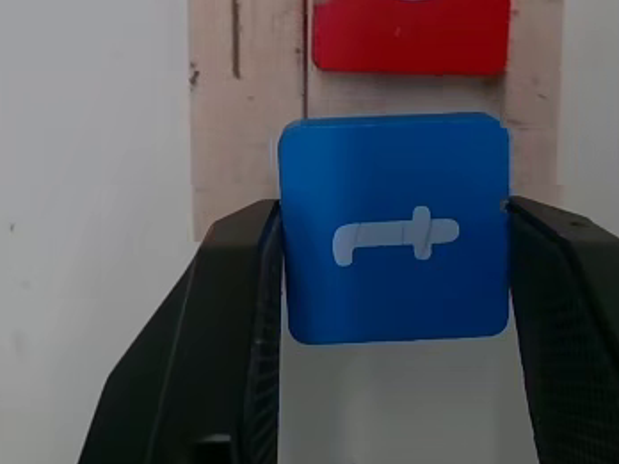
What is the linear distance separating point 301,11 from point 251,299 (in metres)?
0.062

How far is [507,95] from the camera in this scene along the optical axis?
11.9 cm

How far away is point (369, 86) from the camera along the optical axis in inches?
4.62

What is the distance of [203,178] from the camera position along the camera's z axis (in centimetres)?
12.9

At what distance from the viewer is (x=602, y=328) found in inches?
2.69

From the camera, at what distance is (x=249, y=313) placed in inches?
2.83

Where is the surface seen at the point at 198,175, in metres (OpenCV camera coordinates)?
(-0.020, -0.011, 0.129)

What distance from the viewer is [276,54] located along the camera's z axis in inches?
4.71

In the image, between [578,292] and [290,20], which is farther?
[290,20]

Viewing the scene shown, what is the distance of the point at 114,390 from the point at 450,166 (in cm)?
5.1

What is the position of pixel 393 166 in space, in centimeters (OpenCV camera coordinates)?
(1.1, -0.9, 9.3)

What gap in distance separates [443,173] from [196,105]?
0.170 feet

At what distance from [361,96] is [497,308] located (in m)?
0.043

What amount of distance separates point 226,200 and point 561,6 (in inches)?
2.68

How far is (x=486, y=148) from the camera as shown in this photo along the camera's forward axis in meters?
0.093

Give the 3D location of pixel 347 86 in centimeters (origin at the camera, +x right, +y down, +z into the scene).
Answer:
(0.7, -2.5, 11.8)

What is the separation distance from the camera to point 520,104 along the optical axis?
0.395 feet

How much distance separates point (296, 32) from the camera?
0.389 ft

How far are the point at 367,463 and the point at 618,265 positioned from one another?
0.077 metres

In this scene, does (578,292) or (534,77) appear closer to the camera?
(578,292)
